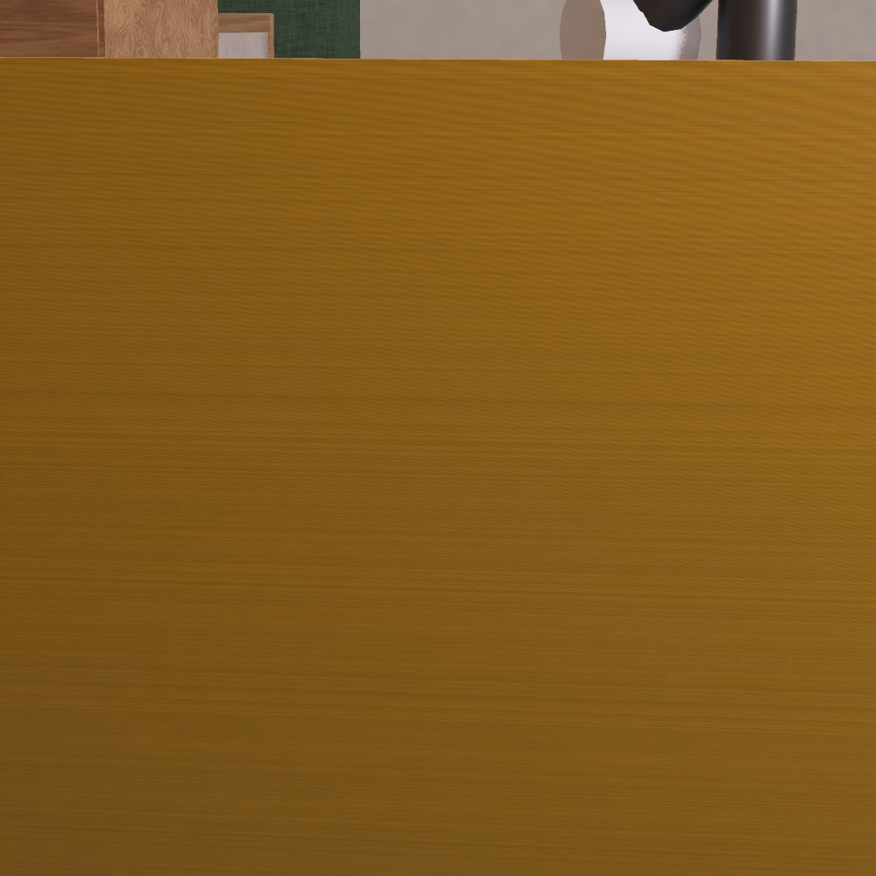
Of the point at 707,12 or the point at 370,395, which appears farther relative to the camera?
the point at 707,12

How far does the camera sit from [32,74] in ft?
4.563

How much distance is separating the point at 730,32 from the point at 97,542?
2.865 feet

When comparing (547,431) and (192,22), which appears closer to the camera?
(547,431)

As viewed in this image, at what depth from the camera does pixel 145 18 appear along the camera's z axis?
6.204ft

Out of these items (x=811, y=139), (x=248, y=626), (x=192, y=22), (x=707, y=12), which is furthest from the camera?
(x=707, y=12)

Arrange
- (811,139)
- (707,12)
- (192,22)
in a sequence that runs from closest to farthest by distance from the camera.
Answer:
(811,139) → (192,22) → (707,12)

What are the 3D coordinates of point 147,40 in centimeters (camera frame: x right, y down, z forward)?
(-25.8, -35.3, 189.7)

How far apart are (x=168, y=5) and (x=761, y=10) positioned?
0.547m

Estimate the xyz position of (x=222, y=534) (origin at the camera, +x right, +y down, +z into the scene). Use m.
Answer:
(-0.145, 0.065, 1.438)

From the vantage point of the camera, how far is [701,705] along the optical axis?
1.427 m

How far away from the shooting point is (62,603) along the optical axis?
1.458 metres

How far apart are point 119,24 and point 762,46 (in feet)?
1.957

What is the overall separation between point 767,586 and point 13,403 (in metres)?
0.518

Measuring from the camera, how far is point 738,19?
6.536 ft

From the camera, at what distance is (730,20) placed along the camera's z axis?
199.8 cm

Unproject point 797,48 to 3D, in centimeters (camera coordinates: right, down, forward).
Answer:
(80.3, -86.9, 476.5)

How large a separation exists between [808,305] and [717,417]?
0.306ft

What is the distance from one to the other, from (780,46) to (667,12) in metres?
0.112

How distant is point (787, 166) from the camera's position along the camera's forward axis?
4.441ft

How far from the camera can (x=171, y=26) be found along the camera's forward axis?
6.386 ft

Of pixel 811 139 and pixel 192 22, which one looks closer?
pixel 811 139

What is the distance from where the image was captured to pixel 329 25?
3.006 metres
